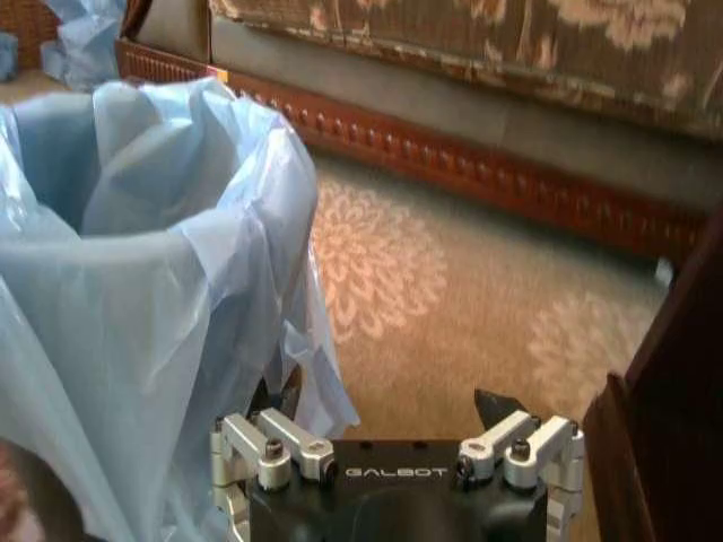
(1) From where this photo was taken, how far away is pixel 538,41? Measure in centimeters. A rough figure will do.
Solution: Maybe 57 centimeters.
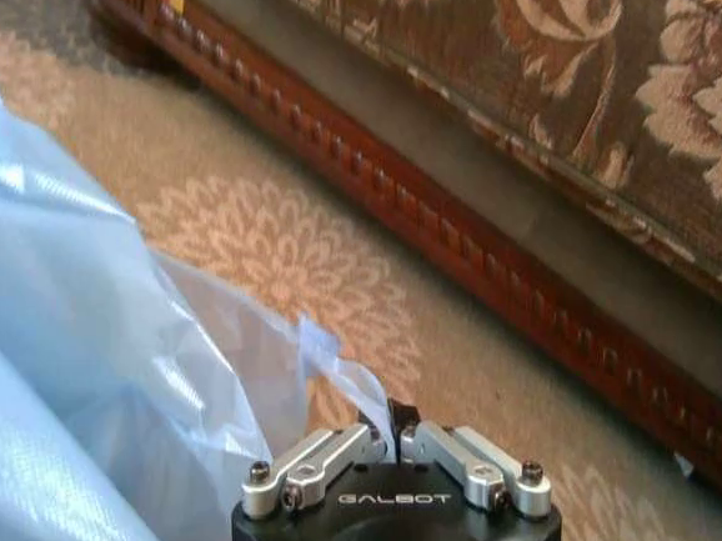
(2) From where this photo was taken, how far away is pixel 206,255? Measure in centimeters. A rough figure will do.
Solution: Maybe 58 centimeters.
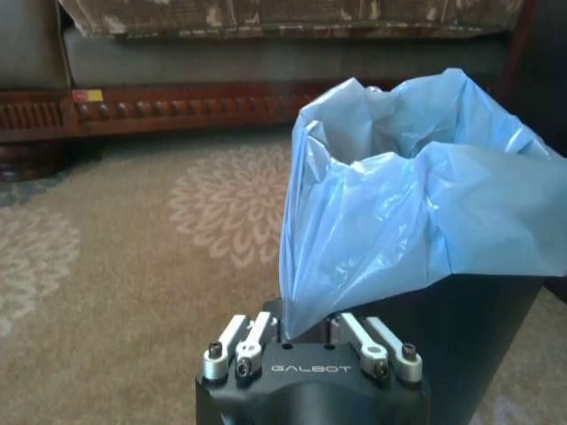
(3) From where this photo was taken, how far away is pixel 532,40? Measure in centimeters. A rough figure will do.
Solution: Maybe 55 centimeters.
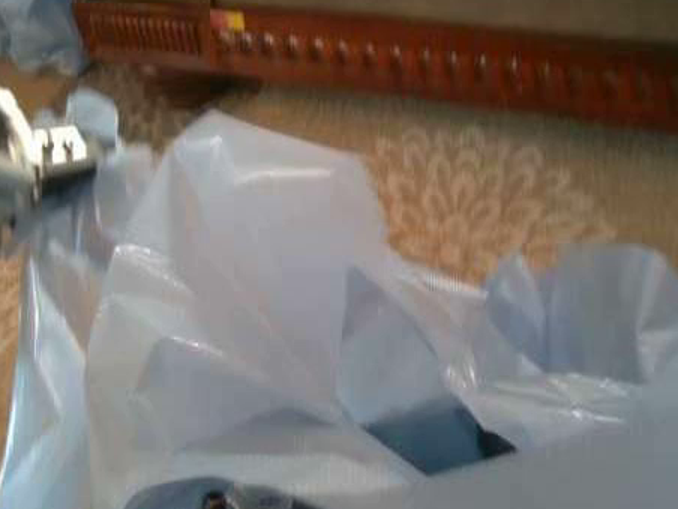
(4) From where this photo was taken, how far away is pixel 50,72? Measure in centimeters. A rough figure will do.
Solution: Maybe 101 centimeters.
